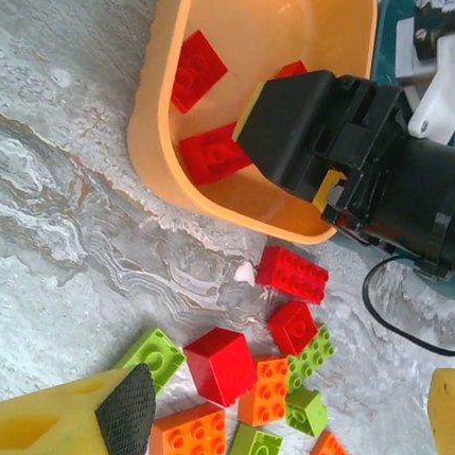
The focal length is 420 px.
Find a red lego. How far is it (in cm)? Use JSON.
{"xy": [221, 366], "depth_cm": 27.0}
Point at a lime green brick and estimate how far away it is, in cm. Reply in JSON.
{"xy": [155, 350], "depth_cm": 25.8}
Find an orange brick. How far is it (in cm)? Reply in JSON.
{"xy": [188, 438], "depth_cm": 26.7}
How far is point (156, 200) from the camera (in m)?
0.27
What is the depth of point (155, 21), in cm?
25.8
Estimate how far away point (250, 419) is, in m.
0.31
